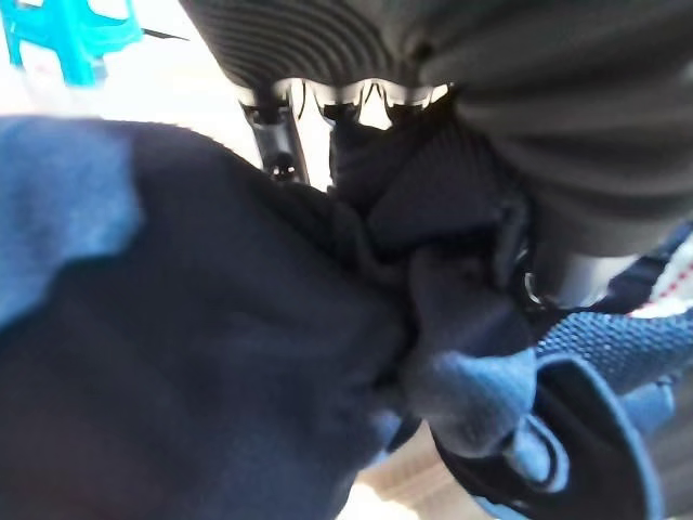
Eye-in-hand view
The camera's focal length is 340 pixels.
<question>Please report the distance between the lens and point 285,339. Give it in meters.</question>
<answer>0.075 m</answer>
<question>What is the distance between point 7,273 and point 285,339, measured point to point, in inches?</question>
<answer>2.1 in</answer>
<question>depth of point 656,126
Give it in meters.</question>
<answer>0.041 m</answer>
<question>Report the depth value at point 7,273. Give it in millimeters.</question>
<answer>63 mm</answer>
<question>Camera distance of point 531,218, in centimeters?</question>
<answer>6.8 cm</answer>
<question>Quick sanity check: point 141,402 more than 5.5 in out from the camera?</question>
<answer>no</answer>
